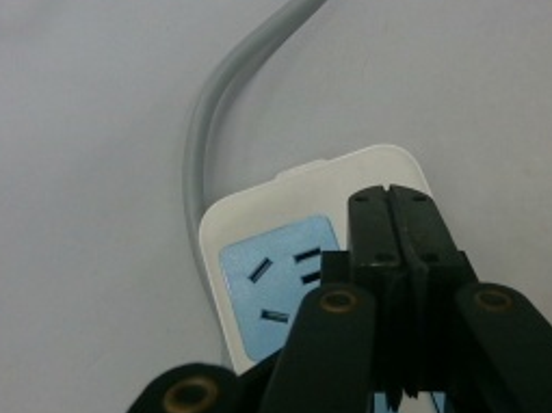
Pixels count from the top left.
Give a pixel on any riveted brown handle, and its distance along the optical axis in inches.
No riveted brown handle in view, so I can't say.
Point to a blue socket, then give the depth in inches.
x=276, y=284, 5 inches
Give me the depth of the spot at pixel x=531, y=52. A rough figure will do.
Close to 7 inches.
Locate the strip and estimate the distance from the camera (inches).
x=323, y=178, 6 inches
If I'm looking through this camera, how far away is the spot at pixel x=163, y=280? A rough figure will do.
I'd estimate 7 inches.
